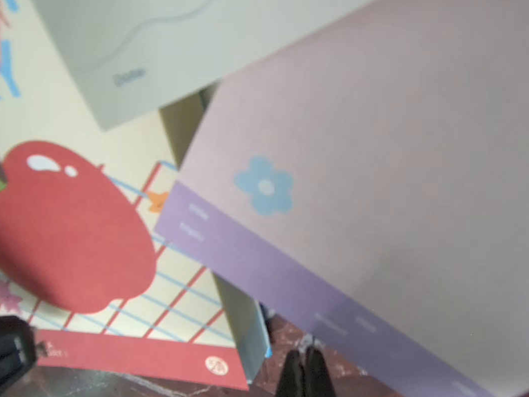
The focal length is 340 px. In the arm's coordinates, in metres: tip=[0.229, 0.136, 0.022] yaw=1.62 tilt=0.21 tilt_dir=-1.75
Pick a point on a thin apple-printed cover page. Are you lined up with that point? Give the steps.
Thin apple-printed cover page: at (37, 194)
Going straight down, the gripper lands at: (305, 359)
Gap right in the picture ≈ -0.074 m
Gap up in the picture ≈ 0.043 m
Picture right, in the arm's axes = (cos(yaw), sin(yaw)) = (cos(1.62), sin(1.62)) = (-0.049, 0.999)
Picture up, in the arm's axes = (-sin(yaw), cos(yaw)) = (-0.999, -0.049)
Move = gap right × picture right + gap up × picture up = -0.074 × (-0.049, 0.999) + 0.043 × (-0.999, -0.049) = (-0.039, -0.076) m
Target = tip + move = (0.229, 0.136) + (-0.039, -0.076) = (0.190, 0.060) m
Distance to move = √((-0.039)² + (-0.076)²) = 0.085 m
Lined up (within 0.02 m)? 0.085 ≥ 0.02, so no
